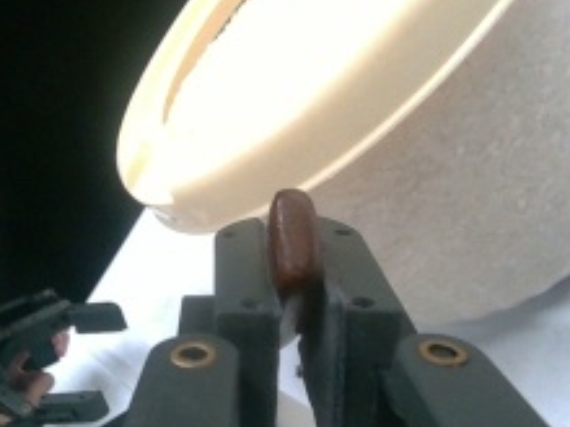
Depth reading at the surface at x=452, y=381? (in centimetres)
Answer: Approximately 6.7 cm.
Who's farther from the camera here, the surface at x=273, y=169 or the surface at x=252, y=3?
Answer: The surface at x=252, y=3, it's more distant.
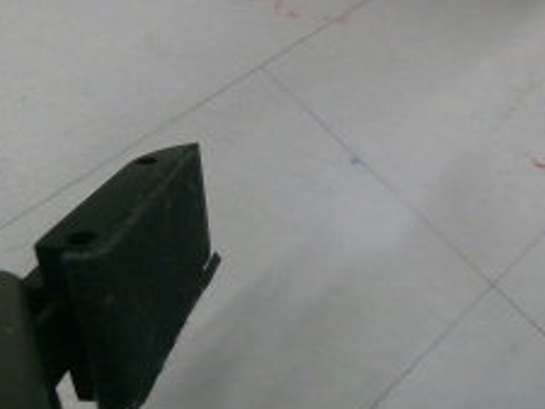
Depth reading at the surface at x=398, y=30? (in centimetres)
Answer: Approximately 16.9 cm.
Who's farther from the camera here, the surface at x=204, y=102 or the surface at x=272, y=286?
Answer: The surface at x=204, y=102, it's more distant.
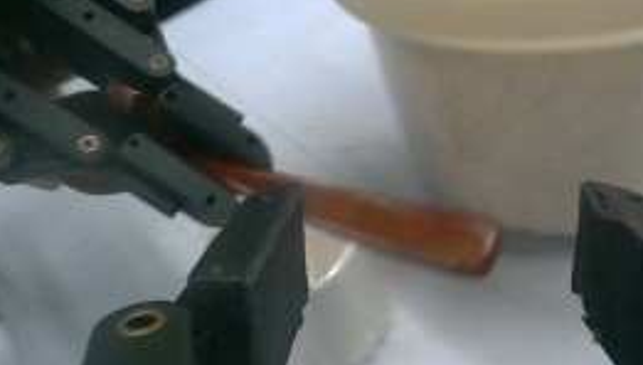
Depth reading at the surface at x=171, y=225? (in centimetres)
Answer: Approximately 35.2 cm.
Who's farther from the camera here, the surface at x=178, y=40 or the surface at x=392, y=294?
Answer: The surface at x=178, y=40, it's more distant.
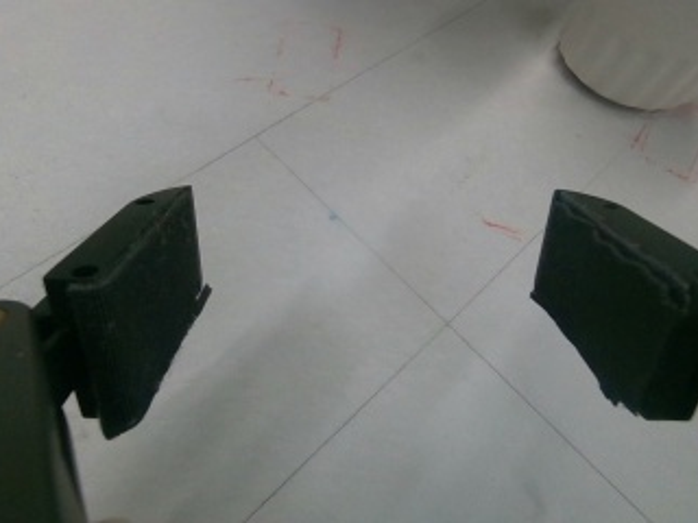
Depth reading at the surface at x=118, y=99? (in centimetres)
Answer: Approximately 17.0 cm.
Who's farther from the camera here, the surface at x=155, y=482 or the surface at x=646, y=439?
Answer: The surface at x=646, y=439, it's more distant.
